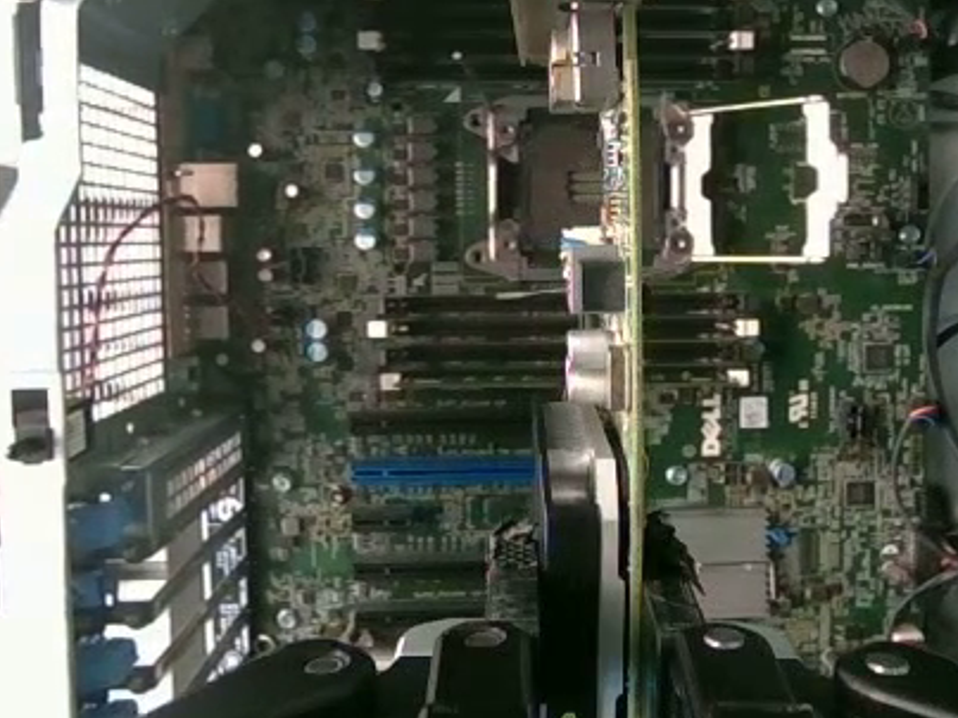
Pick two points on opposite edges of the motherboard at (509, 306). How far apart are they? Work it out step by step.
Actual span ≈ 29.5 cm
Edges: (199, 300), (916, 315)
Span in pixels = √((916 - 199)² + (315 - 300)²) = 717 px
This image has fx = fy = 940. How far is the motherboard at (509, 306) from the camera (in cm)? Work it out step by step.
Distance = focal length × actual span / span in pixels = 940 × 29.5 / 717 = 38.7 cm
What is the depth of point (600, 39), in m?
0.146
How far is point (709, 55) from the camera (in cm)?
38.2
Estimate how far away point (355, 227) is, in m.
0.385
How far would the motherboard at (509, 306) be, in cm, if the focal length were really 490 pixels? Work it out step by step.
Distance = focal length × actual span / span in pixels = 490 × 29.5 / 717 = 20.2 cm
